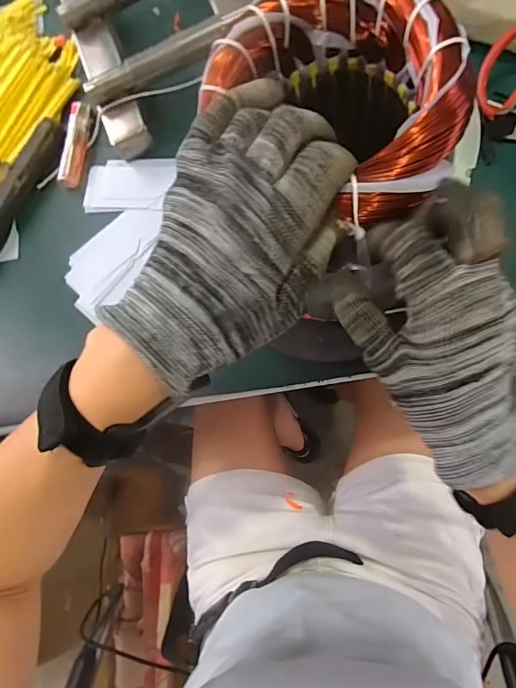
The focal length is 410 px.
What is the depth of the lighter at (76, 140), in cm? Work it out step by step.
Edge pixels: (86, 103), (69, 189)
Real span ≈ 9.0 cm
Span in the image = √((86 - 69)² + (189 - 103)²) = 88 px
Depth = focal length × real span / span in the image = 410 × 9.0 / 88 = 41.9 cm
